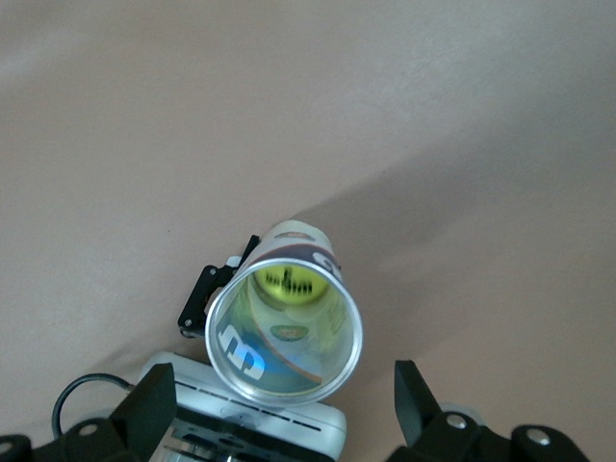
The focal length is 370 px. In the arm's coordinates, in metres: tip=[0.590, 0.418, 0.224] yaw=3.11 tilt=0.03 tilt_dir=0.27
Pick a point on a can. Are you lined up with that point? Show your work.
Can: pixel (285, 334)
Spot straight below the gripper: (299, 292)
Error right in the picture: about -0.007 m
Error up in the picture: about -0.017 m
Picture right, in the arm's axes = (cos(yaw), sin(yaw)) = (cos(3.11), sin(3.11)) = (-1.000, 0.032)
Picture up, in the arm's axes = (-sin(yaw), cos(yaw)) = (-0.032, -1.000)
Move = error right * picture right + error up * picture up = -0.007 * (-1.000, 0.032) + (-0.017) * (-0.032, -1.000) = (0.008, 0.017) m
Goal = tip + move = (0.590, 0.418) + (0.008, 0.017) = (0.598, 0.435) m
Distance to move = sqrt(0.008^2 + 0.017^2) = 0.019 m
Lined up (within 0.02 m)? 0.019 < 0.02, so yes
